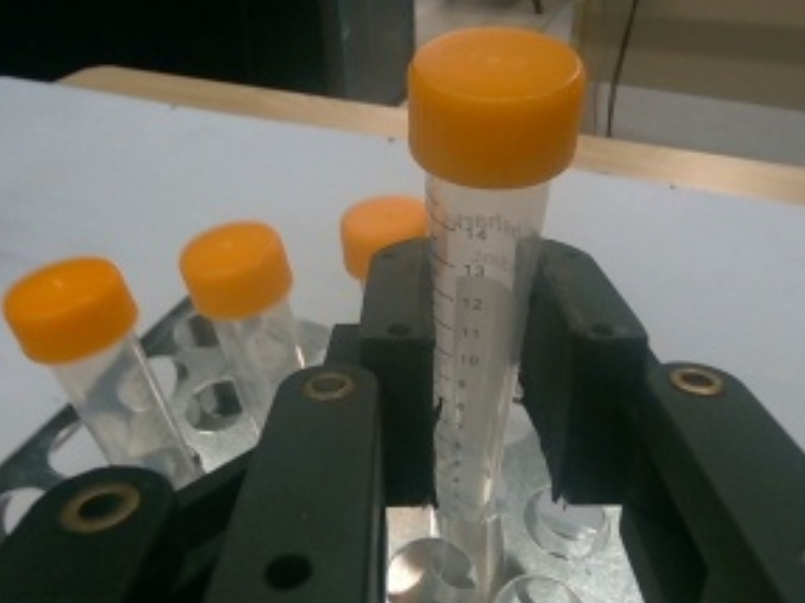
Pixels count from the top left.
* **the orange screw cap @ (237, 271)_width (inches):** 0.8
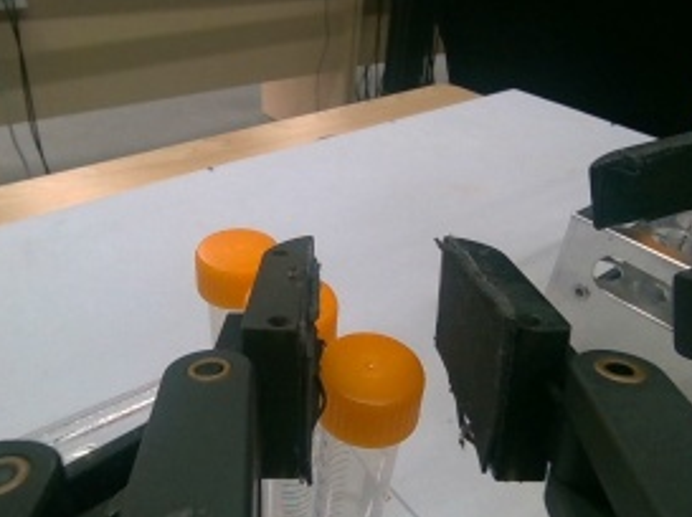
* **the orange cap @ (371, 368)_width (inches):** 0.7
